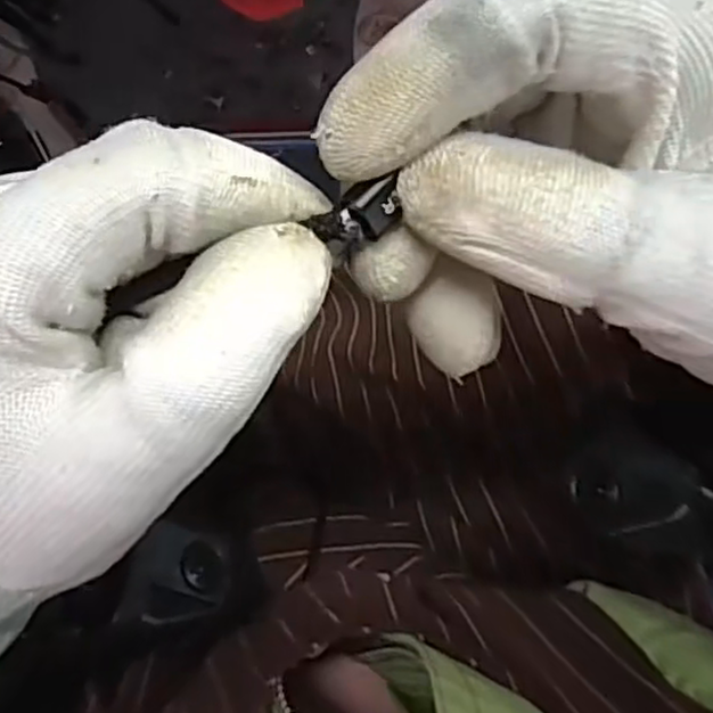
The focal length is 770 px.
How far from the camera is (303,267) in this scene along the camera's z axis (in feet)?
0.398

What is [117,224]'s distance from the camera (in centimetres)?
11.0

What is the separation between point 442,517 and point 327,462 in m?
0.056

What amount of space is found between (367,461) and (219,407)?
0.275 metres

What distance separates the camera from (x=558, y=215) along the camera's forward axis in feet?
0.389

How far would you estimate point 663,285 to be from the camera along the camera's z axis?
0.123 meters

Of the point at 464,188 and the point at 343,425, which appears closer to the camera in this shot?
the point at 464,188

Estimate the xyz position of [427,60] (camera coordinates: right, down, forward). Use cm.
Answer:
(1.1, -4.4, 10.9)

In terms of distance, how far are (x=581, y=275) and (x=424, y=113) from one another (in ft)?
0.112

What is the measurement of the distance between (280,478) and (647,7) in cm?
32.6

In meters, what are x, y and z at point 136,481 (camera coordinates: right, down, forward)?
(-0.034, 0.017, 0.122)

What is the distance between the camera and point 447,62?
0.109 m

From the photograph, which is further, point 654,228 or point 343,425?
point 343,425

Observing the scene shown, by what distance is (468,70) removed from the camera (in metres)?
0.110

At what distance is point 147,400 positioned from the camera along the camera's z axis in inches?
4.61

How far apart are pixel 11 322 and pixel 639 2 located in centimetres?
10.4

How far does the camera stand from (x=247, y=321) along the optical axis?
11.8 centimetres

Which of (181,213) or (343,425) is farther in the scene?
(343,425)

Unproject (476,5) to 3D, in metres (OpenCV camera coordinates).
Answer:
(0.018, -0.052, 0.108)

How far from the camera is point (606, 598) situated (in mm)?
310

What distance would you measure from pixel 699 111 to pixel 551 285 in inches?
1.41
